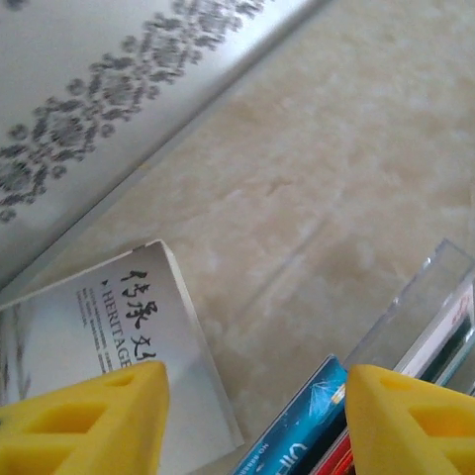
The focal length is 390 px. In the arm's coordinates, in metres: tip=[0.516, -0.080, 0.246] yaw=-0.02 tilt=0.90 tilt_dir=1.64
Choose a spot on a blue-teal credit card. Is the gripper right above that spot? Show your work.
Blue-teal credit card: at (278, 452)
Where the gripper would land: (279, 405)
Gap right in the picture ≈ -0.002 m
Gap up in the picture ≈ -0.022 m
Picture right, in the arm's axes = (cos(yaw), sin(yaw)) = (cos(-0.02), sin(-0.02)) = (1.000, -0.020)
Picture up, in the arm's axes = (-sin(yaw), cos(yaw)) = (0.020, 1.000)
Move = gap right * picture right + gap up * picture up = -0.002 * (1.000, -0.020) + (-0.022) * (0.020, 1.000) = (-0.002, -0.022) m
New position = tip + move = (0.516, -0.080) + (-0.002, -0.022) = (0.514, -0.102) m
Distance to move = sqrt((-0.002)^2 + (-0.022)^2) = 0.022 m
Lined up (within 0.02 m)? 0.022 >= 0.02, so no
